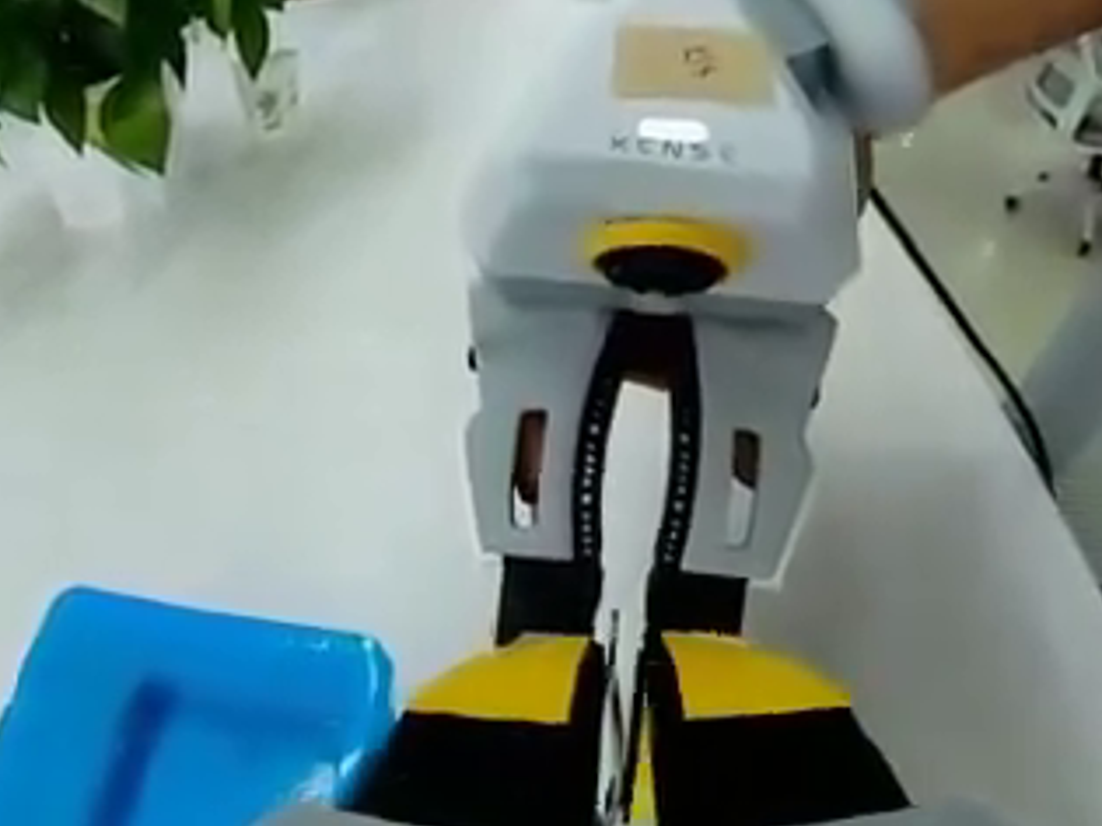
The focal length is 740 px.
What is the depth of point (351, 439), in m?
0.324
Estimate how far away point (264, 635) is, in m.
0.180
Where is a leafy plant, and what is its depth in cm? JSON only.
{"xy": [57, 22], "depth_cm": 37.1}
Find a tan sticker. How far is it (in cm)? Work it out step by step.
Location: (662, 64)
Edge pixels: (613, 61), (771, 67)
Size in the image = √((771 − 613)² + (67 − 61)²) = 158 px
Actual size ≈ 2.5 cm
Depth = focal length × actual size / size in the image = 740 × 2.5 / 158 = 11.7 cm
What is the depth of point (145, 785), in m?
0.168
